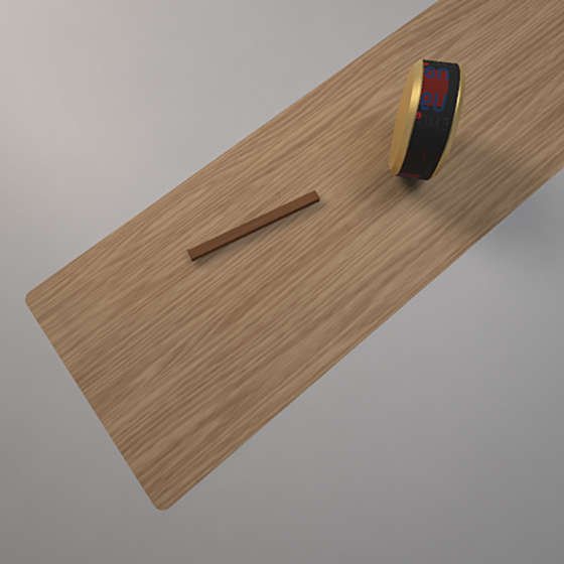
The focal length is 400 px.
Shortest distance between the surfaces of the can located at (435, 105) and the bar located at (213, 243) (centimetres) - 6.1 cm
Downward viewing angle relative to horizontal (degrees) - 72°
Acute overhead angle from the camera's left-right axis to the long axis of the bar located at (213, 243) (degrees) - 27°
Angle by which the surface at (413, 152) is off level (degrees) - 69°
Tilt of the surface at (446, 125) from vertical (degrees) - 50°
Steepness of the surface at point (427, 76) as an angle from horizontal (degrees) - 4°
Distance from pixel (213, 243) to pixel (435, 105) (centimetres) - 19.3 cm
